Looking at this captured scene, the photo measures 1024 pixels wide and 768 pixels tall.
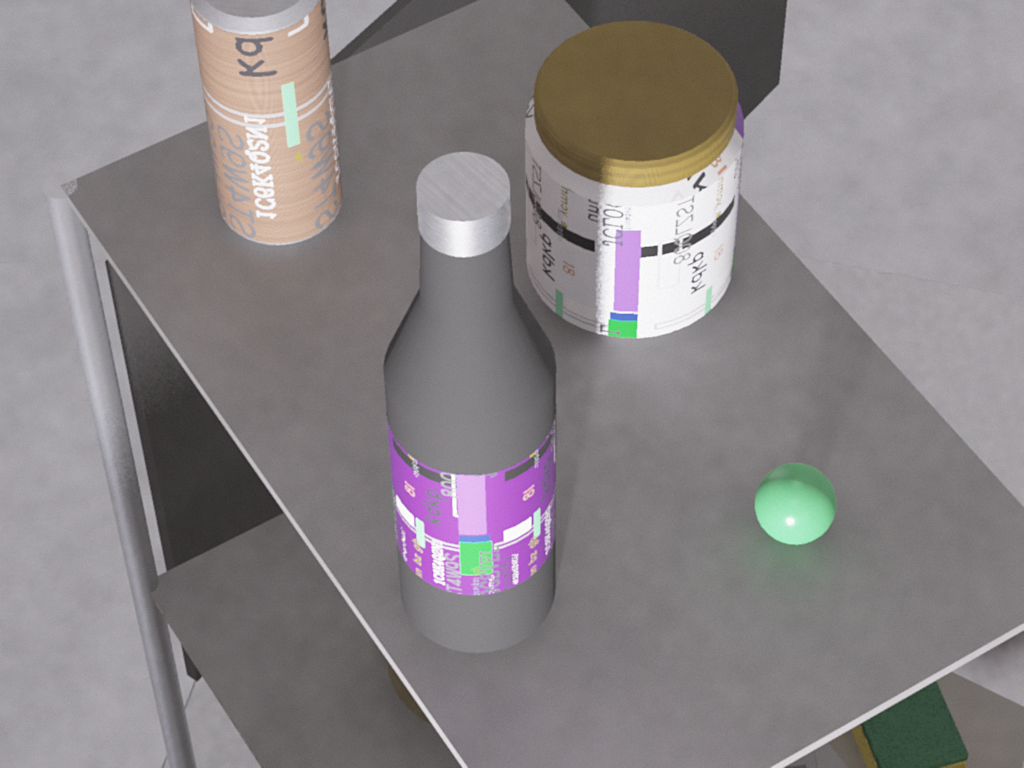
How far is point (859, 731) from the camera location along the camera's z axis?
1.714m

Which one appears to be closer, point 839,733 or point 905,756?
point 839,733

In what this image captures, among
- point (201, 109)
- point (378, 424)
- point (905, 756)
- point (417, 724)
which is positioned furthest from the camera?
point (201, 109)

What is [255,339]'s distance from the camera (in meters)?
1.130

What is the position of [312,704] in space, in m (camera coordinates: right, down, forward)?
(-0.101, 0.163, 1.383)

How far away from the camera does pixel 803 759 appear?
4.322ft

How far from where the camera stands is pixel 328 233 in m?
1.166

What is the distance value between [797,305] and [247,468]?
0.479 m

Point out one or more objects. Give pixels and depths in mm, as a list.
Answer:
- jar (632,178): 1049 mm

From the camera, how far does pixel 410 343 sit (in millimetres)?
920

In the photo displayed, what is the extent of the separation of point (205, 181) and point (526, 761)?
12.62 inches

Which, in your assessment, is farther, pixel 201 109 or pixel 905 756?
pixel 201 109

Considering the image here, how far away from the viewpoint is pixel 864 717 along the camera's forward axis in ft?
3.344

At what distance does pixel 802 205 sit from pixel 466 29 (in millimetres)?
1694

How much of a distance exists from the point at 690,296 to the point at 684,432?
0.186 ft

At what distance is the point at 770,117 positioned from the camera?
117.35 inches

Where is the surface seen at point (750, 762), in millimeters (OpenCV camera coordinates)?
(88, 140, 1005)

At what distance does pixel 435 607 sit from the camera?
3.340 feet
